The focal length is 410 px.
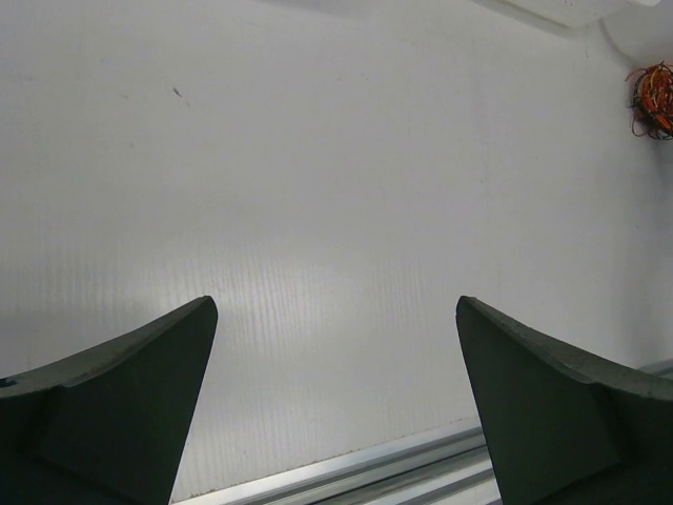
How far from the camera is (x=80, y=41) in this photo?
0.856 feet

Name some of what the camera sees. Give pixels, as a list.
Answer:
- cables (654, 98)

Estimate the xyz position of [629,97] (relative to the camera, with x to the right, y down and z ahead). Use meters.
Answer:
(0.435, -0.236, 0.560)

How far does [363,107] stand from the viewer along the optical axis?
349 mm

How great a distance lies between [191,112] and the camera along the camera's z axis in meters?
0.29

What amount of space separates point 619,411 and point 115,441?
0.09 m

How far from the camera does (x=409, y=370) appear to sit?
347mm

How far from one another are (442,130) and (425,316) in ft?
0.58

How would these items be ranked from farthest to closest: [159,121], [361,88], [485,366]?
[361,88]
[159,121]
[485,366]

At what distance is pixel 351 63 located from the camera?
0.35m

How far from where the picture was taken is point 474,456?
373 millimetres

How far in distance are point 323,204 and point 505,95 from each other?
25.8cm

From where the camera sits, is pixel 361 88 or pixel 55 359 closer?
pixel 55 359

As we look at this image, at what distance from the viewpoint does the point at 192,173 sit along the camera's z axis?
28.3 cm

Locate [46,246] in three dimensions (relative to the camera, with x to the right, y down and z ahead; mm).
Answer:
(-164, -9, 241)

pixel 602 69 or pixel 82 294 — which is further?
pixel 602 69

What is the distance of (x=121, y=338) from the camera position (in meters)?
0.10

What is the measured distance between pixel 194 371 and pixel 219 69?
247 millimetres
